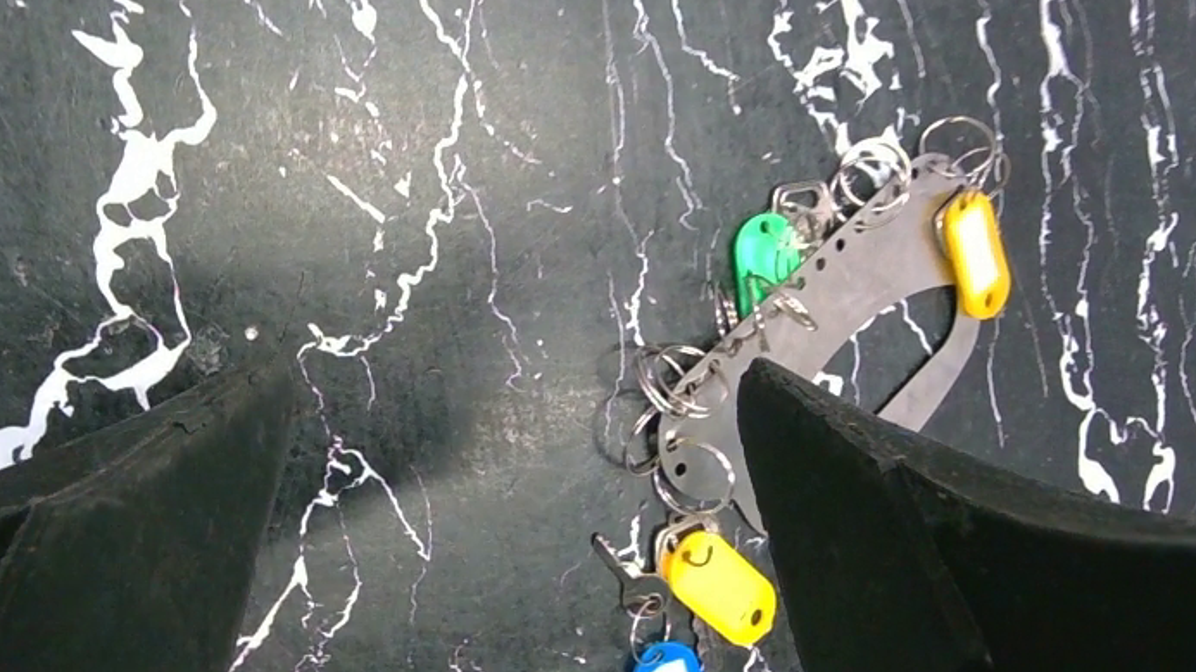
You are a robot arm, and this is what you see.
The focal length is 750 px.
After mirroring the image top-to-bottom, which would appear higher, the yellow key at pixel (967,216) or the yellow-headed key at pixel (718,586)? the yellow-headed key
Does a band rising from the image's bottom edge touch the yellow key at pixel (967,216) before it touches the yellow-headed key at pixel (718,586)? no
Suppose a coordinate system puts the yellow-headed key at pixel (718,586) at a higher x than the yellow key at pixel (967,216). Toward which image side, left or right, does x increase? left
Turn the picture upside down. Is the yellow key at pixel (967,216) now to the left or right of the yellow-headed key at pixel (718,586)? left
